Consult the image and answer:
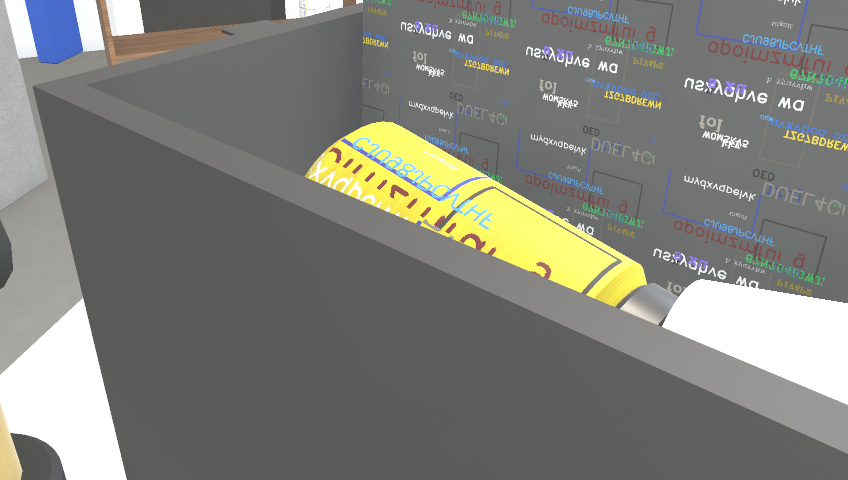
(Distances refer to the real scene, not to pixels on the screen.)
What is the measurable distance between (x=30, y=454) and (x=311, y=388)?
0.717 ft

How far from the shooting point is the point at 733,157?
0.270m

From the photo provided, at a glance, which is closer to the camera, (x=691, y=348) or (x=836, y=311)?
(x=691, y=348)

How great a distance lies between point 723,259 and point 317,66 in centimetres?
19.4

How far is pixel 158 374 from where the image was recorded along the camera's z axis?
11.87 inches

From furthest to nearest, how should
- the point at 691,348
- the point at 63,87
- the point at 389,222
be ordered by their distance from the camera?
the point at 63,87
the point at 389,222
the point at 691,348

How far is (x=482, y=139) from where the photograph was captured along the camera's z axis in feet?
1.104

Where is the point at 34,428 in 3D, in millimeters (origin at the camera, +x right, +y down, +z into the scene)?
(-216, 105, 441)

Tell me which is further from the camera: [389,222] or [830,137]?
[830,137]

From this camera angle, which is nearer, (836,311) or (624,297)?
(836,311)

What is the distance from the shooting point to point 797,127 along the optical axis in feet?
0.833

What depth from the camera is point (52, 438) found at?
434 mm

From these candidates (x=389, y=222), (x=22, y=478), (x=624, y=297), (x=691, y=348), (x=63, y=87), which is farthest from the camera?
(x=22, y=478)

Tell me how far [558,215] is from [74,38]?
3.223m

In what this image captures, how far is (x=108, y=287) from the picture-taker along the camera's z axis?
30.1cm

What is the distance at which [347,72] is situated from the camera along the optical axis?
1.242 ft

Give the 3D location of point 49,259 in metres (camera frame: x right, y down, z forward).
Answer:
(-0.853, 0.044, 1.811)

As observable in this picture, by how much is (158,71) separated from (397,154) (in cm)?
10.2

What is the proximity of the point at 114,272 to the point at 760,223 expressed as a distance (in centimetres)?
23.0

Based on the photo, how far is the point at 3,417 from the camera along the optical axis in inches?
13.74

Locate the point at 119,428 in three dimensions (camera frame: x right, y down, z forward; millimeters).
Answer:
(-135, 84, 353)

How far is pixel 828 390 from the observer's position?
0.191 m

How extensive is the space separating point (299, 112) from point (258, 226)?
155 mm
